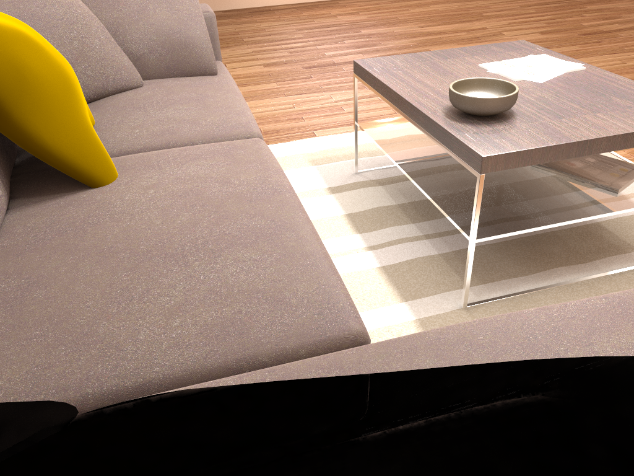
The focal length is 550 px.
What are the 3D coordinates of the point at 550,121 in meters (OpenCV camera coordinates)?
(0.74, -0.37, 1.73)

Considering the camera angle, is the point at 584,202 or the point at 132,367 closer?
the point at 132,367

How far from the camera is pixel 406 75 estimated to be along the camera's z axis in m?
2.21

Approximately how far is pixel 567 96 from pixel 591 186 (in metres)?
0.33

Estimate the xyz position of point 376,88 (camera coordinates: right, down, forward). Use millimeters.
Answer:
(242, -603, 2225)

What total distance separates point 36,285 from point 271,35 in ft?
15.8

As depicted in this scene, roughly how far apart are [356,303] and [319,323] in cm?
91

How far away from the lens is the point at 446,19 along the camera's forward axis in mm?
5712

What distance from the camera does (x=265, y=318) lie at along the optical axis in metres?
0.99

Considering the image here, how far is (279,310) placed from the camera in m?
1.01

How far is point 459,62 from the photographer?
2.33m

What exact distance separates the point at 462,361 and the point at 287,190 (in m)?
0.70

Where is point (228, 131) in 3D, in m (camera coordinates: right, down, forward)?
(-0.29, -0.35, 1.79)

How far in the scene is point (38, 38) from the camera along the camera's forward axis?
1.48 metres

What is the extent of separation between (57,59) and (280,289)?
0.97 meters

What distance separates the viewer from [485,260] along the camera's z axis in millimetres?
2064

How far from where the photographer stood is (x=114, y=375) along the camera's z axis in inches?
35.4

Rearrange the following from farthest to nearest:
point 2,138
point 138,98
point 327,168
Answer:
1. point 327,168
2. point 138,98
3. point 2,138

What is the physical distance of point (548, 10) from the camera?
19.3 ft

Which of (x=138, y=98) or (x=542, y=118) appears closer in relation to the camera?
(x=542, y=118)

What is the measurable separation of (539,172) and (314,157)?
47.8 inches

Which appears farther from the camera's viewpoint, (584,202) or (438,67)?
(438,67)

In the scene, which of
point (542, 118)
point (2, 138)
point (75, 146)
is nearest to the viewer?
point (75, 146)
